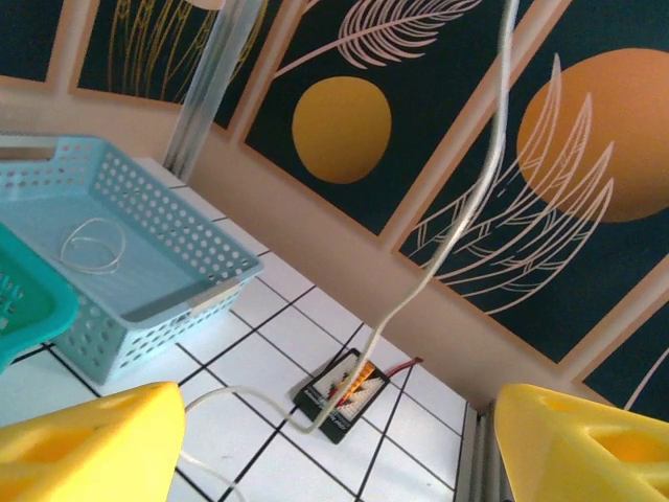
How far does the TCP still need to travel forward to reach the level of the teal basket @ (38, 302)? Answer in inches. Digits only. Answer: 6.4
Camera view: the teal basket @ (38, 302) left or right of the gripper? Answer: left
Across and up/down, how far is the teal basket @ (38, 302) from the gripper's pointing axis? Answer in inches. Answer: left by 7.9 / down by 3.2
